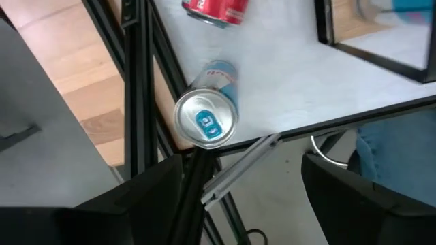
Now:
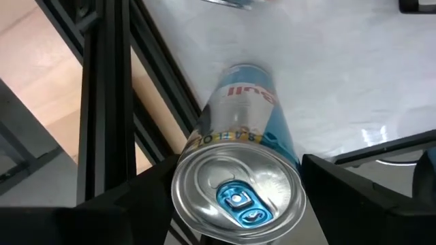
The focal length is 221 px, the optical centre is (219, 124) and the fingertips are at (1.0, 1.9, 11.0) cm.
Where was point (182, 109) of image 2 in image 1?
[176, 86]
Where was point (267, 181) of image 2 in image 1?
[224, 115]
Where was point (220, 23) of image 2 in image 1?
[208, 35]
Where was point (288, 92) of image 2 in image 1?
[247, 84]
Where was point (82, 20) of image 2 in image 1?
[126, 22]
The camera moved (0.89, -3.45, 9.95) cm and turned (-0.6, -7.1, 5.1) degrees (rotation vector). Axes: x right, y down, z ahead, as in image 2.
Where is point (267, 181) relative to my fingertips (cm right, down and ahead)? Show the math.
Same point in image 1: (224, 115)
Lens distortion: small
Corrected for the turn = (224, 115) rotated by (0.6, 7.1, -5.1) degrees = (251, 111)
Parallax in y = 111 - 181 = -70 px
Pixels from centre = 111 - 124 = -13 px
Depth = (focal length × move down - pixels from centre × move ahead) / parallax = (221 × (-3.45) - (-13) × 9.95) / (-70) = (-762.45 - (-129.35)) / (-70) = -633.1 / (-70) = 9.0 cm
Right of the camera = (x - centre x) × depth / focal length = (267 - 219) × 9.0 / 221 = 2.0 cm
Down from the camera = (y - centre y) × depth / focal length = (181 - 124) × 9.0 / 221 = 2.3 cm
From the fingertips = (right, down, depth) - fingertips = (2.0, 2.3, 9.0) - (1.0, 1.9, 11.0) = (1.0, 0.4, -2.0) cm
If I closed now, would that point be between the fingertips? yes
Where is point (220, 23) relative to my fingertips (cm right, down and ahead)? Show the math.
Same point in image 1: (208, 35)
Lens distortion: small
Corrected for the turn = (208, 35) rotated by (0.6, 7.1, -5.1) degrees = (227, 32)
Parallax in y = 32 - 23 = 9 px, too small to triangulate
Depth ≈ 18.7 cm
Right of the camera = (x - centre x) × depth / focal length = (220 - 219) × 18.7 / 221 = 0.1 cm
Down from the camera = (y - centre y) × depth / focal length = (23 - 124) × 18.7 / 221 = -8.5 cm
From the fingertips = (right, down, depth) - fingertips = (0.1, -8.5, 18.7) - (1.0, 1.9, 11.0) = (-0.9, -10.4, 7.7) cm
If I closed now, would that point be between the fingertips? no
